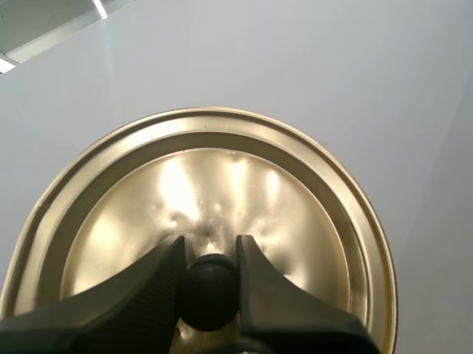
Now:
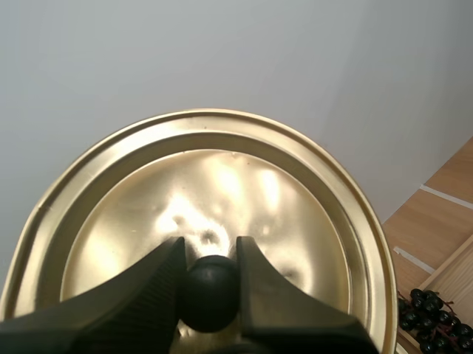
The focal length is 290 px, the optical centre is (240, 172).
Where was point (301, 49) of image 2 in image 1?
[383, 158]
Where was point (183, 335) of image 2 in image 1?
moved
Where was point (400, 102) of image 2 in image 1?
out of view
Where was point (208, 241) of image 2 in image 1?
moved
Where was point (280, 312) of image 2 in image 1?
on the gripper
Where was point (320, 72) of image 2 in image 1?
[403, 179]
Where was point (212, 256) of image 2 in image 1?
moved
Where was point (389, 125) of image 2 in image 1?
out of view
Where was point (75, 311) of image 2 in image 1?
on the gripper
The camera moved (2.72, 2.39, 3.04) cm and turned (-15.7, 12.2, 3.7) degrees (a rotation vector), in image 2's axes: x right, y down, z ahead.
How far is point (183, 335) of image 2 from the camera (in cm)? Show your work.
In image 1: it moved, so can't triangulate
Depth ≈ 12.0 cm
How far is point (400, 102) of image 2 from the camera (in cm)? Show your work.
In image 1: out of view, so can't triangulate
Depth ≈ 53.7 cm
